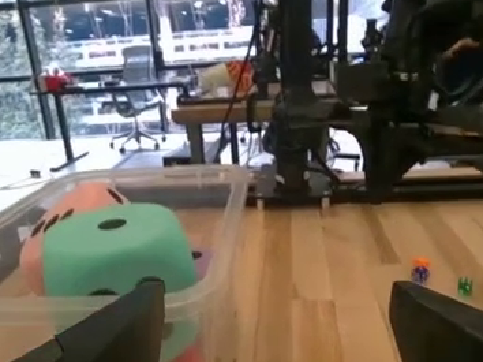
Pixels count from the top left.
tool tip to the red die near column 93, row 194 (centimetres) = 24.7
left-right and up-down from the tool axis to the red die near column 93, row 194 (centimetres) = left: 12.0; down: 3.4
